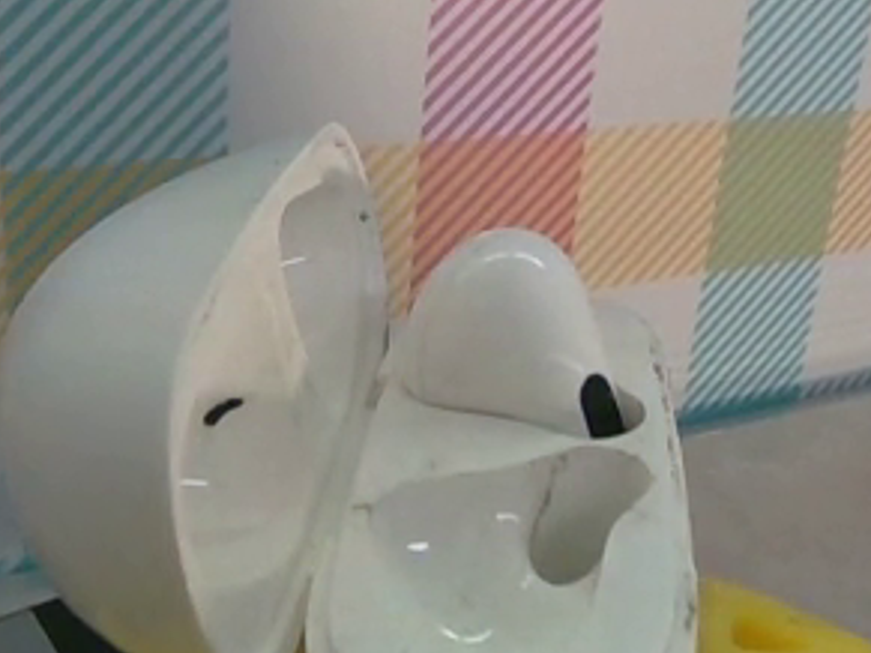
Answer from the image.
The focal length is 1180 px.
Let me know the depth of the charging case. Round it.
=> Approx. 6 cm
Which has more distance from the camera: the earbud or the lid?
=> The earbud
